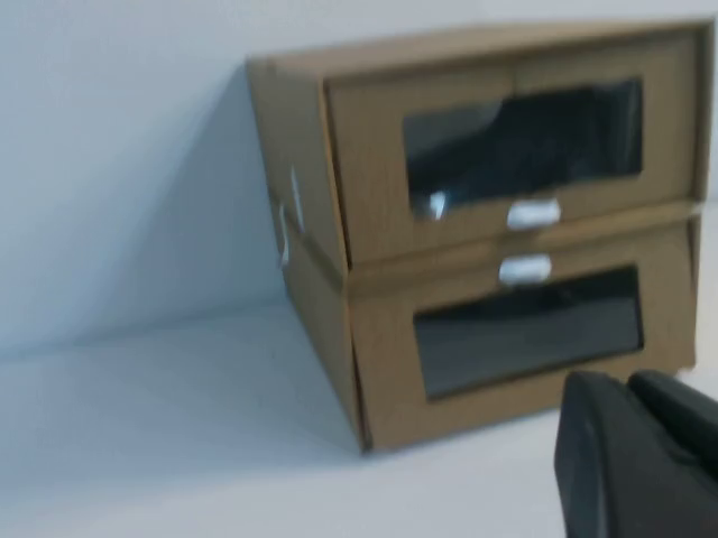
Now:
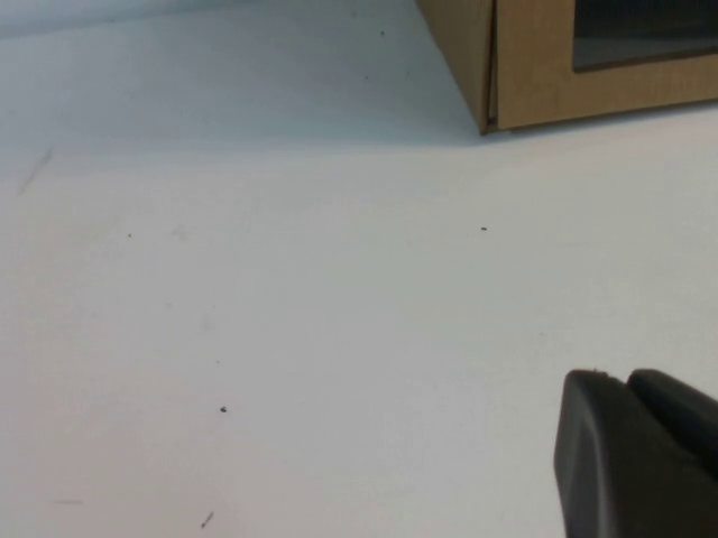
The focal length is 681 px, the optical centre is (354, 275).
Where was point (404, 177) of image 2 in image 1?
[297, 508]
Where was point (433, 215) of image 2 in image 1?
out of view
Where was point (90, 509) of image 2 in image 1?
out of view
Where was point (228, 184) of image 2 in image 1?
[135, 531]
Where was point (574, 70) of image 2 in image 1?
[429, 400]
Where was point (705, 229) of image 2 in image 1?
out of view
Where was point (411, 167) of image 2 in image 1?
[303, 496]
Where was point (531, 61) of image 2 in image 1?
[393, 397]
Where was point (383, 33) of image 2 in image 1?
[275, 353]
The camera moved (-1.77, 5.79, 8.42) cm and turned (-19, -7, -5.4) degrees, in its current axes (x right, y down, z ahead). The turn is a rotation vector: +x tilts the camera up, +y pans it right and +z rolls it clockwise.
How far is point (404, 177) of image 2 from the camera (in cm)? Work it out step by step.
Match in image 1: (297, 508)
Lens distortion: small
Corrected for the turn = (297, 508) rotated by (19, 7, 5.4) degrees = (372, 271)
Disparity in y = 271 - 177 = 94 px
Pixels from centre = 271 - 275 = -4 px
Depth = (focal length * move down - pixels from centre * move ahead) / disparity = (681 * 5.79 - (-4) * 8.42) / 94 = (3942.99 - (-33.68)) / 94 = 3976.67 / 94 = 42.3 cm
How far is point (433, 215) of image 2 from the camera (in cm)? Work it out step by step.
Match in image 1: out of view, so can't triangulate
Depth ≈ 39.4 cm
